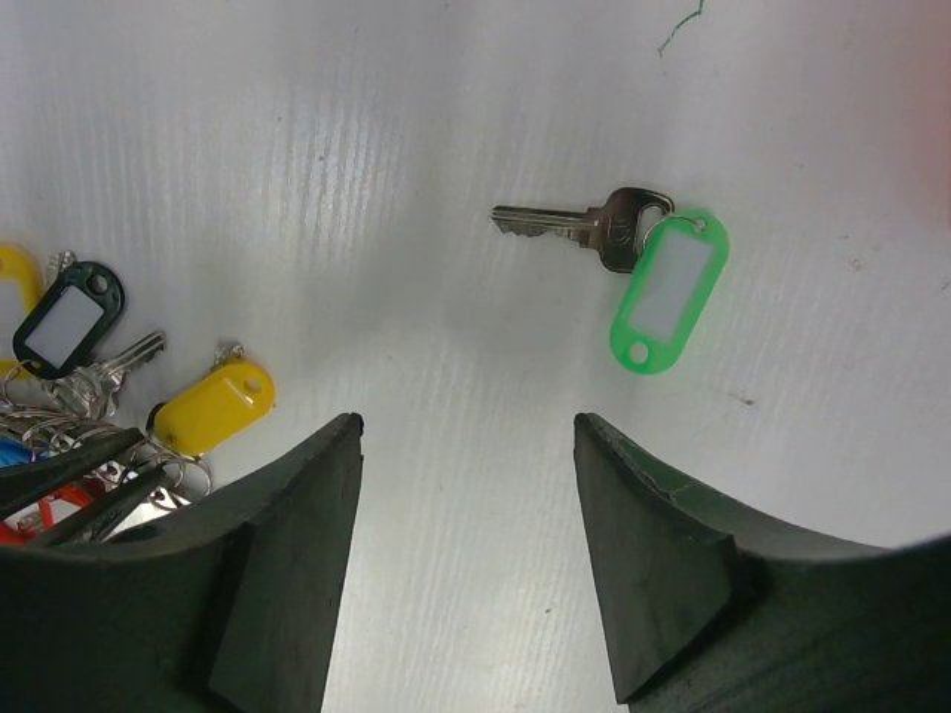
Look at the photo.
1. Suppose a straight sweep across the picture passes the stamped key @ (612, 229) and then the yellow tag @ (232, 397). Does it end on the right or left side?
left
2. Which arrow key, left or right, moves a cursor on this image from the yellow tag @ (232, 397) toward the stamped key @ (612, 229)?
right
